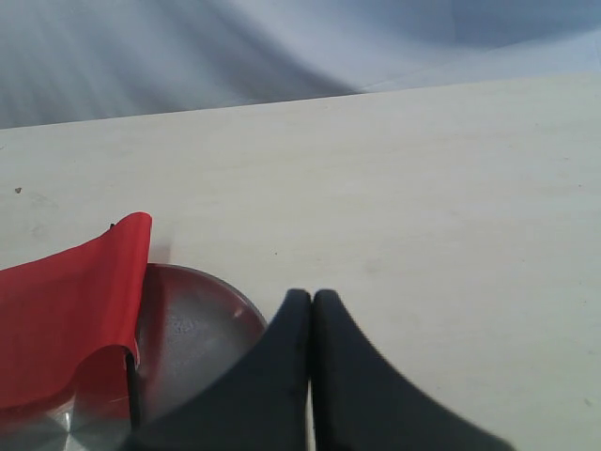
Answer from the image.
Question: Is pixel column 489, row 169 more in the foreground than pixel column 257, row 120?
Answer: Yes.

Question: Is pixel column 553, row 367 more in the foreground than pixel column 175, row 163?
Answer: Yes.

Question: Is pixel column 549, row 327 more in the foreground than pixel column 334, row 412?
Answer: No.

